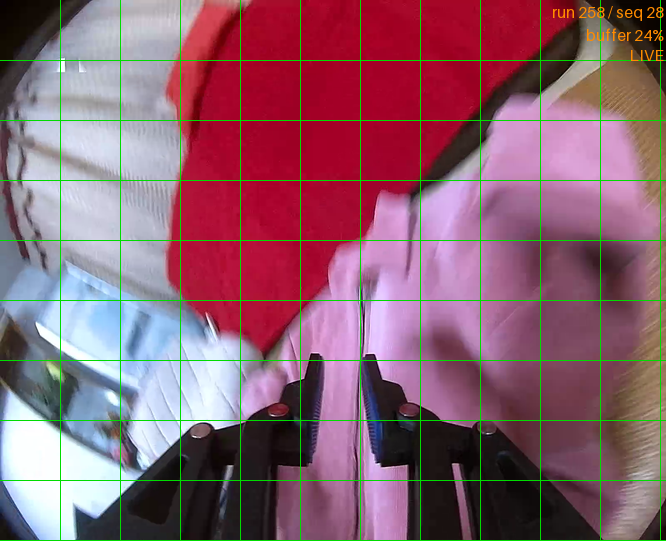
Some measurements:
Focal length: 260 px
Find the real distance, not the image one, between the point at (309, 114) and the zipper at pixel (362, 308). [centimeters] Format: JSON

{"value_cm": 32.6}

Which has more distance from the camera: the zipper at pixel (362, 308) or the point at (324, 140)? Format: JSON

{"value": "point at (324, 140)"}

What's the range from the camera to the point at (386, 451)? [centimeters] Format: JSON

{"value_cm": 6.3}

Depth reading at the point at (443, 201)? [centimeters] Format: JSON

{"value_cm": 21.6}

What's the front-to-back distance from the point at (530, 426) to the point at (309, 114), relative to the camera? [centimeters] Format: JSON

{"value_cm": 25.9}

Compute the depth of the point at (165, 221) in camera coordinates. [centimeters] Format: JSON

{"value_cm": 94.7}

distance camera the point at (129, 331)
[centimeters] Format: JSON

{"value_cm": 114.1}

